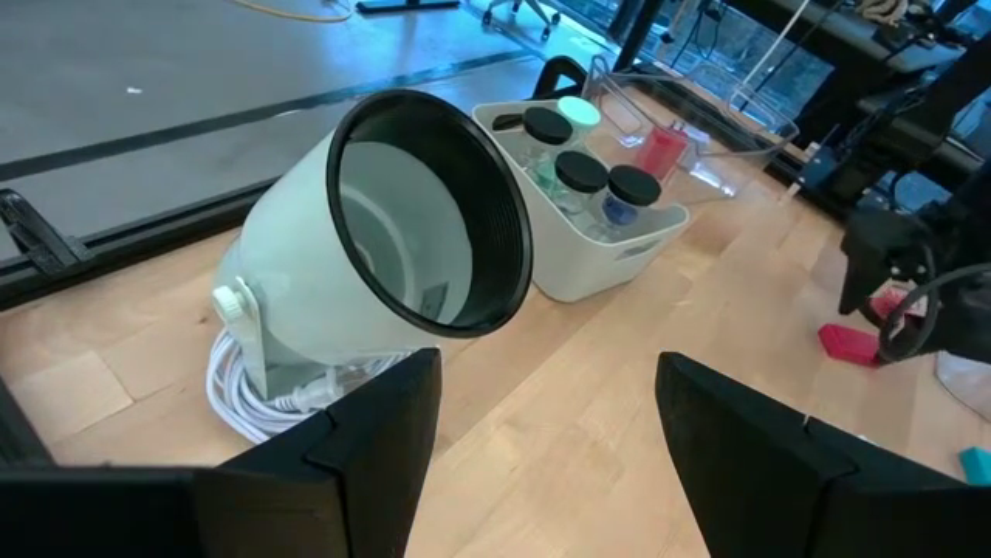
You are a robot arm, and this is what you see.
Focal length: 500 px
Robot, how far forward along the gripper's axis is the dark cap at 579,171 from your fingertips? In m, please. 0.312
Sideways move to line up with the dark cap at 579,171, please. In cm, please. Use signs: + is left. -5.3
